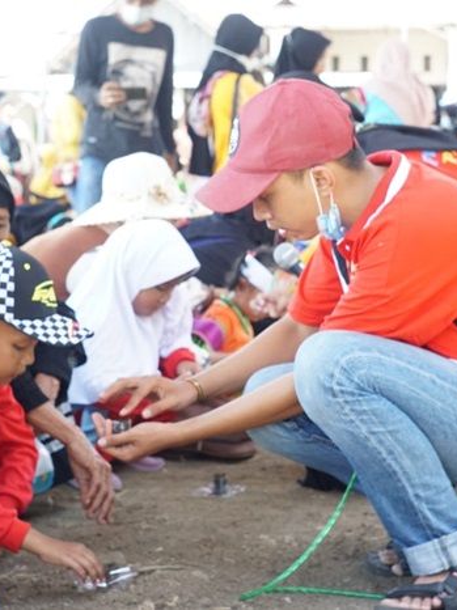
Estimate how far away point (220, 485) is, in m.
4.30
